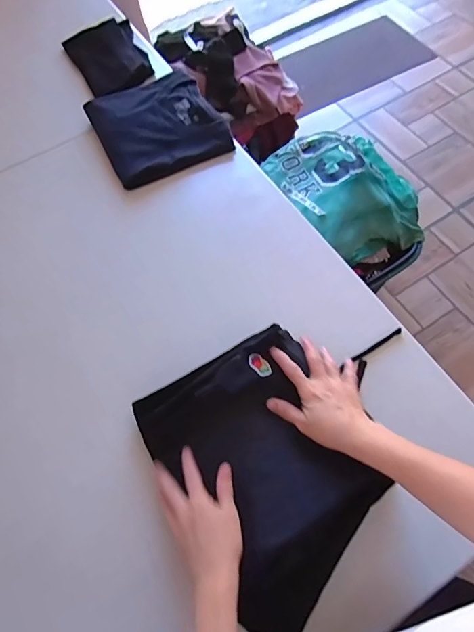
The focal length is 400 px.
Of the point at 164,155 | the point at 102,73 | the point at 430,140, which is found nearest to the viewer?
the point at 164,155

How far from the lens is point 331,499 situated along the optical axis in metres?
0.46

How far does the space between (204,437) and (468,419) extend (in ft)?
1.14

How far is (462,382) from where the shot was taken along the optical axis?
1.29 metres

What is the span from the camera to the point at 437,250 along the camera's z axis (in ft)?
4.81

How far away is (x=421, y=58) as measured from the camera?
1936 millimetres

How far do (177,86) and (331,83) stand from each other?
1485 mm

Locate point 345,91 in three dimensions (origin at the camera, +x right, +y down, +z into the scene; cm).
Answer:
(52.3, -109.1, 194.1)

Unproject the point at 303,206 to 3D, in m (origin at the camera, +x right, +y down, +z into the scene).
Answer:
(0.150, -0.249, 0.913)

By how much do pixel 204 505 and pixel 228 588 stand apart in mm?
82

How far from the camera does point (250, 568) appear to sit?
0.42 meters

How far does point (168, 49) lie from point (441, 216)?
1.14 metres

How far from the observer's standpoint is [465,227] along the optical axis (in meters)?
1.50

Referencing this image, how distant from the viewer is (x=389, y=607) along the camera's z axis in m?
0.46

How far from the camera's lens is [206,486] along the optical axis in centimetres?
45.3

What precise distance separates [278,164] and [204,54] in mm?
416

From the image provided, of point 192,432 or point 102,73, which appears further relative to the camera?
point 102,73

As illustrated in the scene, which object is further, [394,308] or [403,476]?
[394,308]

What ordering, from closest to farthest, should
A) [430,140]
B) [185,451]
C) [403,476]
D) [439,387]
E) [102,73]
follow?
[403,476] < [185,451] < [439,387] < [102,73] < [430,140]

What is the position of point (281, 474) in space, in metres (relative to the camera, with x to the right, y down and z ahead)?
(0.052, 0.186, 0.469)

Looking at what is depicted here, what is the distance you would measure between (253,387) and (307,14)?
8.155 ft

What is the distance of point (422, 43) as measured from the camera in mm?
1940

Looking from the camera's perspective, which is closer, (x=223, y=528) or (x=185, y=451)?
(x=223, y=528)
